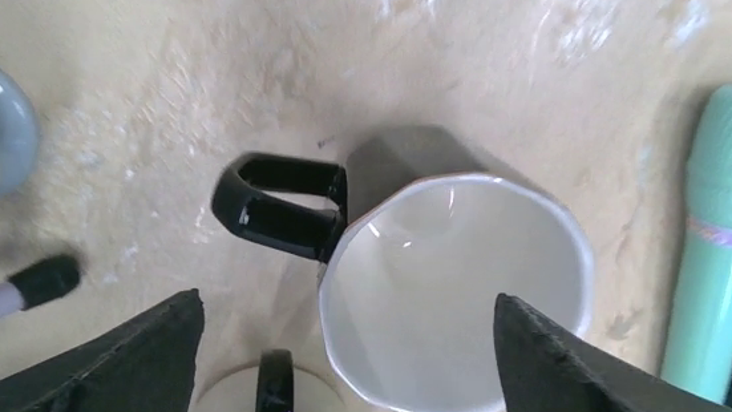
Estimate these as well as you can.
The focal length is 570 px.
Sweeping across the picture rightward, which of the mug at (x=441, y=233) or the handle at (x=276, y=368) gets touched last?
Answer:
The mug
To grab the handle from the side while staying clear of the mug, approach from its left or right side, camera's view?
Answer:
Left
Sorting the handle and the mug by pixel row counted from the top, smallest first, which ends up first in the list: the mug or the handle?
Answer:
The mug
